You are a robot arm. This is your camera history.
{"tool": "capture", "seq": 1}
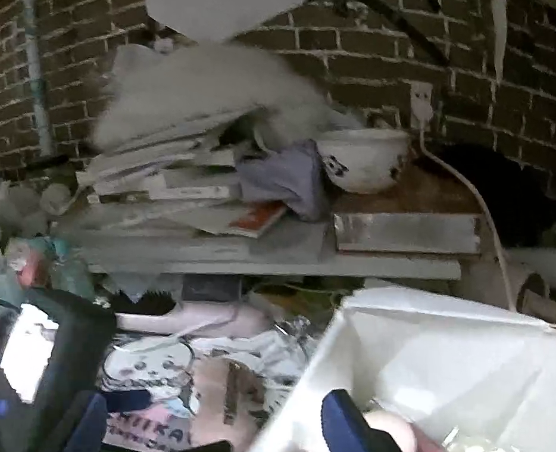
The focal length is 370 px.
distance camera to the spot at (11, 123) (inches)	31.6
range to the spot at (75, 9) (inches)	25.6
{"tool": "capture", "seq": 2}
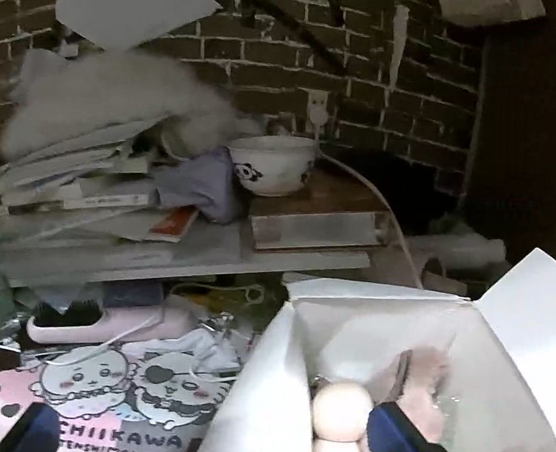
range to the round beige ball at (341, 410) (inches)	8.0
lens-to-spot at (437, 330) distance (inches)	10.4
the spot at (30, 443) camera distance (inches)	2.6
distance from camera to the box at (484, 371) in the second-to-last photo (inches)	7.7
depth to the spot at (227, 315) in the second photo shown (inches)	16.2
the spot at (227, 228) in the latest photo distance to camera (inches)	18.0
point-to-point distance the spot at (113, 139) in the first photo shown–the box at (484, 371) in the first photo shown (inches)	21.9
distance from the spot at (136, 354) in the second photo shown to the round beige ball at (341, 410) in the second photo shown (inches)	9.9
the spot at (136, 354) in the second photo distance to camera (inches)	14.1
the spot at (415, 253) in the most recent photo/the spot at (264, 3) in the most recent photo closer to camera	spot at (415, 253) in the most recent photo
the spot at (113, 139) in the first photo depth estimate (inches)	20.5
